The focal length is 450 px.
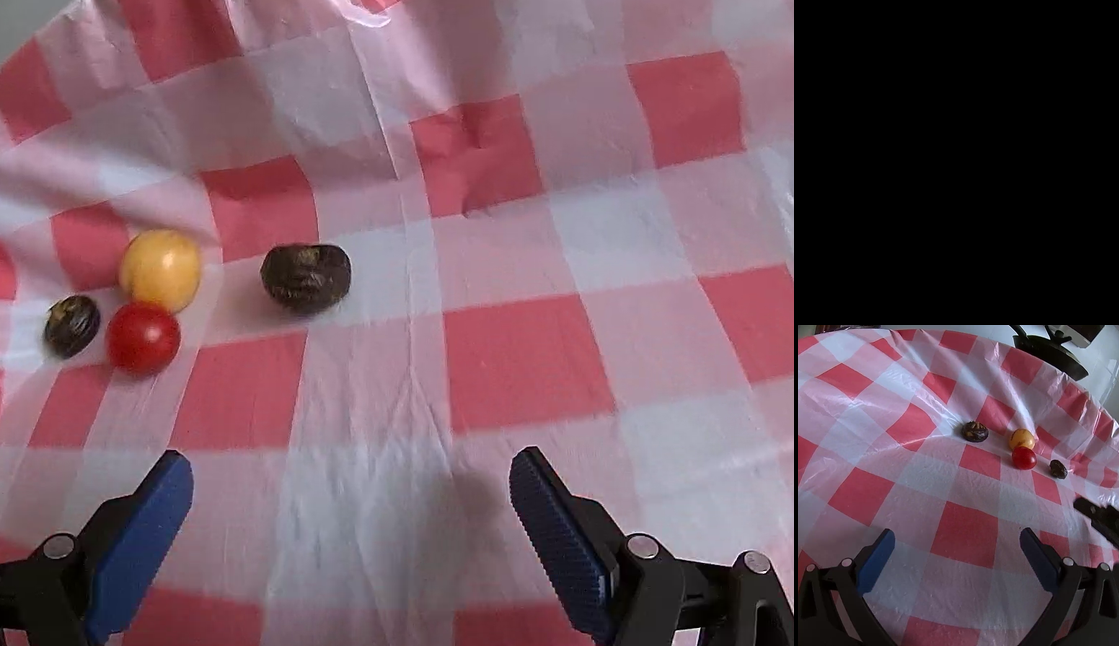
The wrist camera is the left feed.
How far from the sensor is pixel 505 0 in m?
0.14

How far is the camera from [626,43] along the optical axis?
14.6 centimetres

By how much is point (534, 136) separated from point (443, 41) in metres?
0.06

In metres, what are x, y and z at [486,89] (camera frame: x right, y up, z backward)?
(0.042, 0.104, -0.177)

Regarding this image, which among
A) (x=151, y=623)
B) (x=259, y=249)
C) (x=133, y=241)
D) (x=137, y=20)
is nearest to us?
(x=151, y=623)

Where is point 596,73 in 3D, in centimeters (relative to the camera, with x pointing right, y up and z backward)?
(9.0, 10.9, -15.9)

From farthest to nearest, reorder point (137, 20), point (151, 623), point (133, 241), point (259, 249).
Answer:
point (259, 249), point (133, 241), point (137, 20), point (151, 623)

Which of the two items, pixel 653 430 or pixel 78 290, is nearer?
pixel 653 430

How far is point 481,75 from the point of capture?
171mm

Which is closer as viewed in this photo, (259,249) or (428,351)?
(428,351)

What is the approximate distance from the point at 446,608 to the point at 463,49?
7.95 inches

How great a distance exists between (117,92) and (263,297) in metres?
0.13

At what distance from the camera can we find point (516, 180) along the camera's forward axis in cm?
19.7

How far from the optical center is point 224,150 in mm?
192

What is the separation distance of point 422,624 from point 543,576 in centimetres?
3.5

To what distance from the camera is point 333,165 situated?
201 millimetres

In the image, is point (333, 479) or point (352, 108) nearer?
point (333, 479)

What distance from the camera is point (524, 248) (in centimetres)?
18.7

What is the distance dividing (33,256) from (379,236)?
0.759 ft

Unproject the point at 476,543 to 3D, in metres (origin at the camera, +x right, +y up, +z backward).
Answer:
(0.024, -0.062, -0.114)

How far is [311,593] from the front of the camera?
11.2 cm

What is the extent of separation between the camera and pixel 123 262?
0.629ft

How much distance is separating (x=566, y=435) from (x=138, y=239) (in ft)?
0.69
